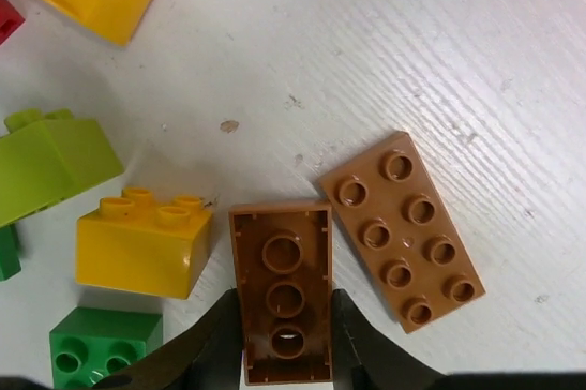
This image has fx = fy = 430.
Question: To centre the yellow brick located at <144, 246> in the photo, should the camera be panned left or right?
Answer: Left

Question: If the photo were cut vertically halfway between the brown lego located at <281, 252> and the yellow brick located at <144, 246>, would the yellow brick located at <144, 246> be on the left or right piece?
Answer: Left

